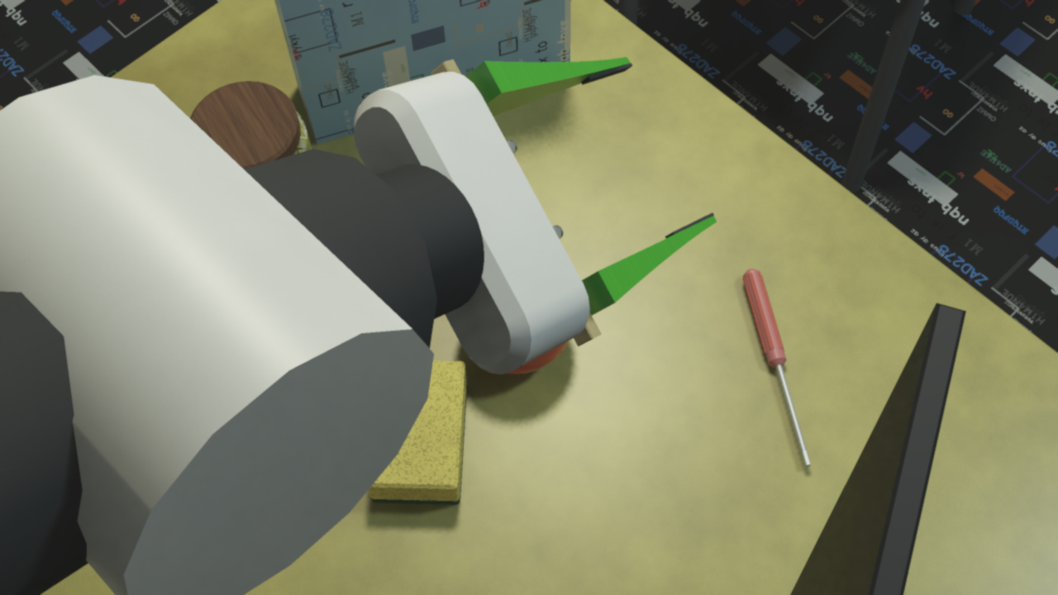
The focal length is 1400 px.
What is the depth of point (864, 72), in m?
2.11
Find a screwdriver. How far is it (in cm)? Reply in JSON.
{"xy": [771, 342], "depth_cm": 92.3}
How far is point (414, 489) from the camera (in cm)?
86.5
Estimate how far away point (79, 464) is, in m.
0.34
